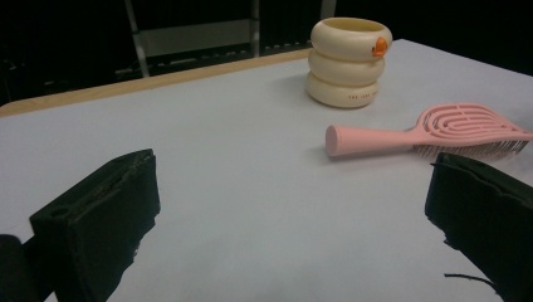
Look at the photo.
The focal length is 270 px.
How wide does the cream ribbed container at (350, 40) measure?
10 centimeters
